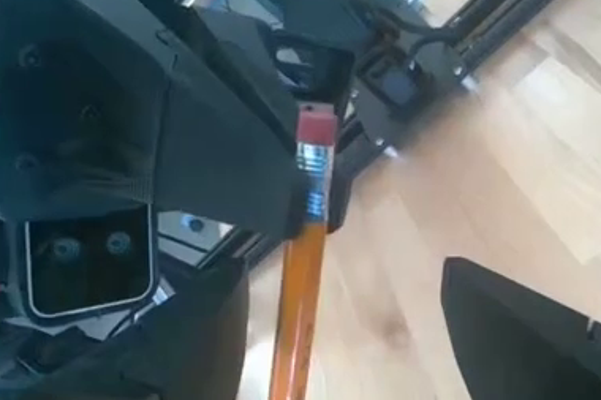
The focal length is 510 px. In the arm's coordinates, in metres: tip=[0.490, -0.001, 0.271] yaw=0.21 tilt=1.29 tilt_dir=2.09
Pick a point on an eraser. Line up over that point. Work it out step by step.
Eraser: at (315, 125)
Where the gripper would land: (357, 285)
Error right in the image ≈ 0.017 m, after correcting for the viewing angle (in raw pixels, the point is left of the landing spot)
Error up in the image ≈ 0.013 m
Image right, in the arm's axes = (cos(yaw), sin(yaw)) = (cos(0.21), sin(0.21)) = (0.978, 0.208)
Image up, in the arm's axes = (-sin(yaw), cos(yaw)) = (-0.208, 0.978)
Move = error right × image right + error up × image up = 0.017 × (0.978, 0.208) + 0.013 × (-0.208, 0.978) = (0.014, 0.016) m
New position = tip + move = (0.490, -0.001) + (0.014, 0.016) = (0.504, 0.015) m
Distance to move = √(0.014² + 0.016²) = 0.021 m
Already lined up (within 0.02 m)? 0.021 ≥ 0.02, so no
